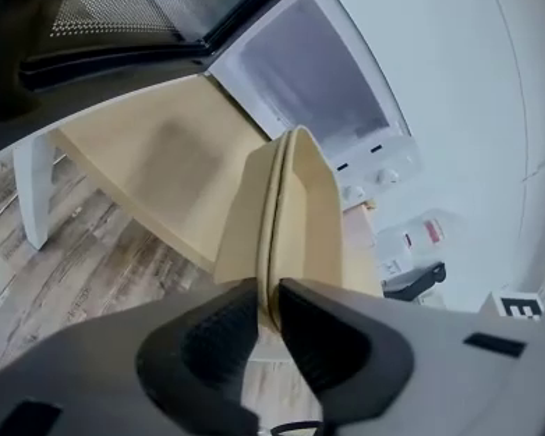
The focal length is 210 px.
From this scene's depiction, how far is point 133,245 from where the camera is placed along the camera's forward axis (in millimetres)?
866

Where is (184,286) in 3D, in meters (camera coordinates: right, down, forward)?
(-0.434, 0.354, 1.023)

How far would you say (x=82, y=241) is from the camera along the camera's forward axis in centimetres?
68.8

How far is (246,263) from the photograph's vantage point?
0.415 ft

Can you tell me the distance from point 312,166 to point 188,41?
0.23 metres

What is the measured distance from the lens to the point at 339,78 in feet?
1.04

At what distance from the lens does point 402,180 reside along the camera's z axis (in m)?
0.43

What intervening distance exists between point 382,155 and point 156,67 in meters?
0.44

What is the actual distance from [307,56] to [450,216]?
6.451 ft

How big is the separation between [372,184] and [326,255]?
1.033 feet

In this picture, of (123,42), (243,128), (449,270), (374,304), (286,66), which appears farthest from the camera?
(449,270)

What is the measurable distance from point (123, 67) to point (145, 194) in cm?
11.8

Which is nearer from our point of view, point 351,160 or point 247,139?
point 247,139

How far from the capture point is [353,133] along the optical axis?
40.1 centimetres

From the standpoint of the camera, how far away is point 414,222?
5.581 feet

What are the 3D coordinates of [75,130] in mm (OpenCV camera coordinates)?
(-173, -68, 132)

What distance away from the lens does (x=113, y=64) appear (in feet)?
0.38

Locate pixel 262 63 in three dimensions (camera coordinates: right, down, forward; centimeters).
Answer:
(-1.7, -27.7, 31.3)

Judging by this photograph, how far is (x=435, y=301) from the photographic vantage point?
2.52m

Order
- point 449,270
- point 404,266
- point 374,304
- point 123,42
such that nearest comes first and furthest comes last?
point 374,304 → point 123,42 → point 404,266 → point 449,270

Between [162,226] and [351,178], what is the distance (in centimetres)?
39.1

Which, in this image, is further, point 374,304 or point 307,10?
point 307,10

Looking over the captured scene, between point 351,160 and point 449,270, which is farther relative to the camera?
point 449,270
